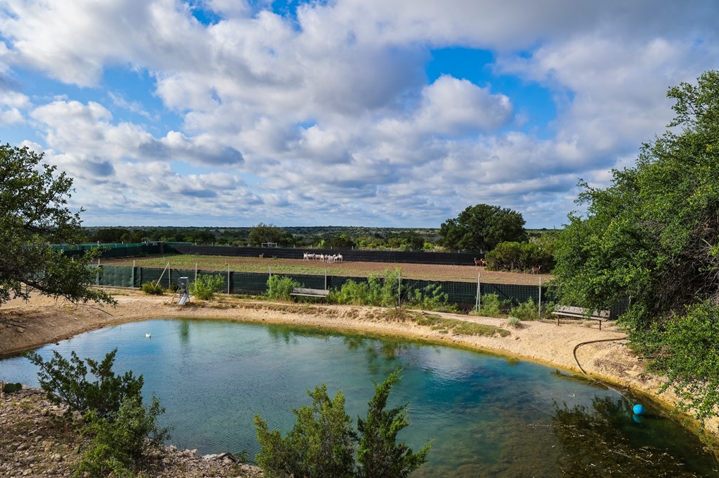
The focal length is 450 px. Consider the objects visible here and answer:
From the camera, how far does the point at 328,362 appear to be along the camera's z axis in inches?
640

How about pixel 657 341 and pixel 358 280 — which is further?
pixel 358 280

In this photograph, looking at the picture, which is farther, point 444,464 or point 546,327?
point 546,327

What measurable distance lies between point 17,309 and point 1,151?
1431cm

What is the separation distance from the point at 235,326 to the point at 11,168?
1427 centimetres

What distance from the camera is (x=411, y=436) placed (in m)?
10.3

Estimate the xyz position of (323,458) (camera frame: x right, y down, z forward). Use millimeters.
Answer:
(-552, 3368, 6882)

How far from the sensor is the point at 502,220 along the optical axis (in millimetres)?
61144

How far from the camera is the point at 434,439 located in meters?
9.68

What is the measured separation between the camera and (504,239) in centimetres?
5952

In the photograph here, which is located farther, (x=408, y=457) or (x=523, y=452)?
(x=523, y=452)

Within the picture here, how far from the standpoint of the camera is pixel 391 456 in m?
6.89

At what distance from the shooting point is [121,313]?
23.6 m

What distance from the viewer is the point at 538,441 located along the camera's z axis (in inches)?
394

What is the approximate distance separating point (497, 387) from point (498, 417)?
2.34m

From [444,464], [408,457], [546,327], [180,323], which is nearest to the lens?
[408,457]

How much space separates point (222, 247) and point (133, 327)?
36566mm

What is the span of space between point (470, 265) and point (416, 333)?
31.6 metres

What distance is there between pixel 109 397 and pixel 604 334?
16492 mm

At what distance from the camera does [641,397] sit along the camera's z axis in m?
13.0

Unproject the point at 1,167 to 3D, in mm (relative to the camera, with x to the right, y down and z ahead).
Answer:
(-7471, -1490, 9373)

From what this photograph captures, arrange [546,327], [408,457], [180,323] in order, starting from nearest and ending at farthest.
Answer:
[408,457] → [546,327] → [180,323]

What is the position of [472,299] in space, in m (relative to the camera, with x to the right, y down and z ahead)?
(5.72, 3.06, 22.78)
